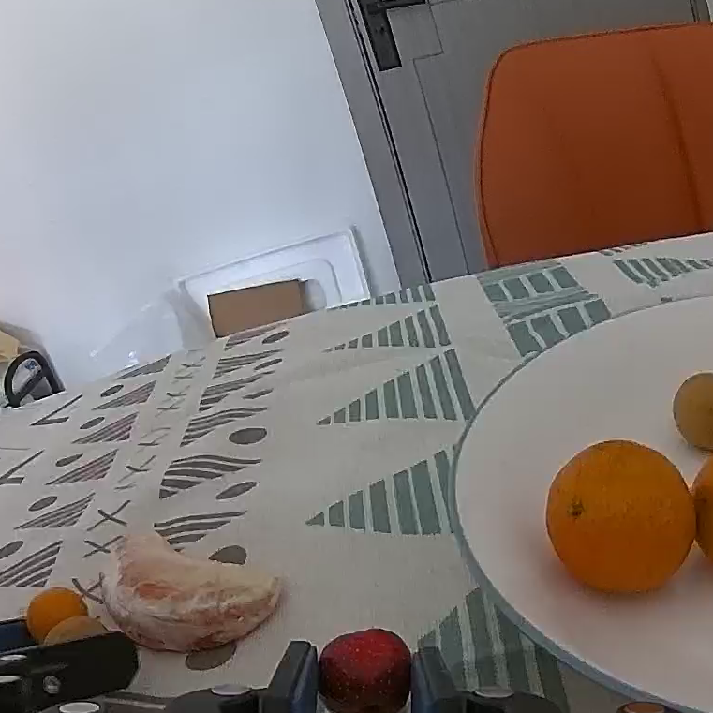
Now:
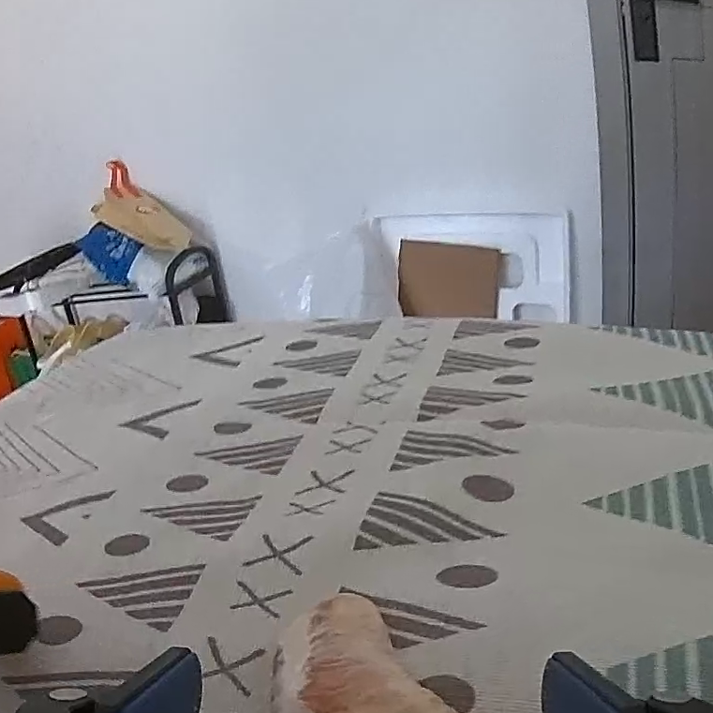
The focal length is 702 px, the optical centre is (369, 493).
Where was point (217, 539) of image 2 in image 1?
[68, 525]
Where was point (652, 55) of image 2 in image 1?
[394, 62]
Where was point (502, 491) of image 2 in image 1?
[258, 434]
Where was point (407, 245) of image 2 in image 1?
[214, 299]
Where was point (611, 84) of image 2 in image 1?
[362, 98]
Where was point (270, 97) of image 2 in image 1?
[60, 195]
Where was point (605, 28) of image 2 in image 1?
[346, 49]
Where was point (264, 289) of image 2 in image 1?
[97, 376]
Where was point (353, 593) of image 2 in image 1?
[161, 524]
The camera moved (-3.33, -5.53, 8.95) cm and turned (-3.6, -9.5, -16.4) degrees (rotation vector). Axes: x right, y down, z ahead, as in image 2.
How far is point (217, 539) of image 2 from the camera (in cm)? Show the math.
Same point in image 1: (68, 525)
Lens distortion: too large to triangulate
Depth by eye ≈ 24.7 cm
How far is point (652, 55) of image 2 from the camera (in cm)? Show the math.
Same point in image 1: (394, 62)
Lens distortion: too large to triangulate
Depth by eye ≈ 114.9 cm
